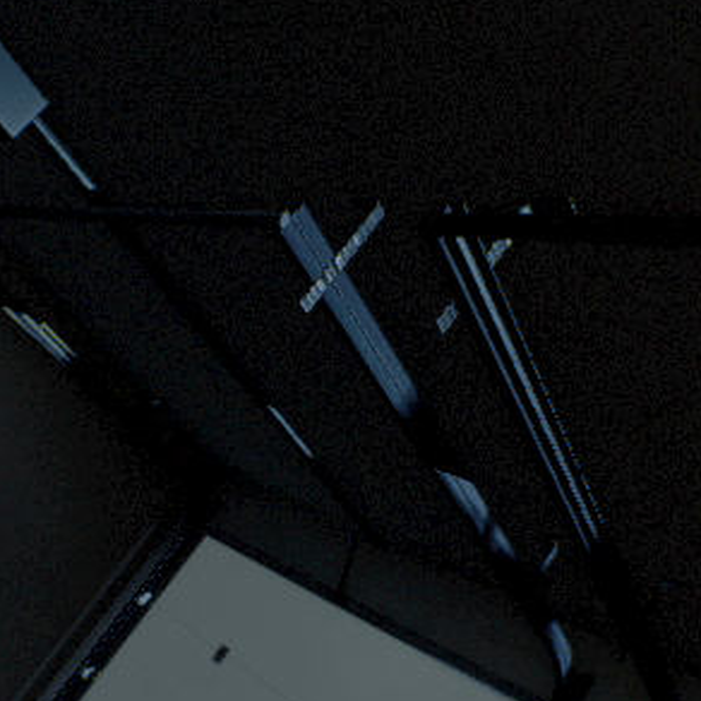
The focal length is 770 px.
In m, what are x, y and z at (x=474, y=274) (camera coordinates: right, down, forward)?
(0.20, -0.11, 1.33)

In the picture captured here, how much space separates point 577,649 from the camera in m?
3.00

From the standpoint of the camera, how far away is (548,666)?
9.83ft

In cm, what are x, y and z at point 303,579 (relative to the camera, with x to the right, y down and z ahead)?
(-25, 121, 386)

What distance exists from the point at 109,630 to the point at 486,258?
12.2 feet

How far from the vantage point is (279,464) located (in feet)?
12.6

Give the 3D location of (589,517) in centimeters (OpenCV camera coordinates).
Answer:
(55, 40, 177)

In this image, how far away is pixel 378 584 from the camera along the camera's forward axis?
3661mm

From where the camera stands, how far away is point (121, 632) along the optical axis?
4224 mm

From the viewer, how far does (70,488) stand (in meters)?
4.17

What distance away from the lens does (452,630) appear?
3303 mm

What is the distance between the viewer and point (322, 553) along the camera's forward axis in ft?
13.0

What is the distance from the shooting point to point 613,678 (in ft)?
9.36
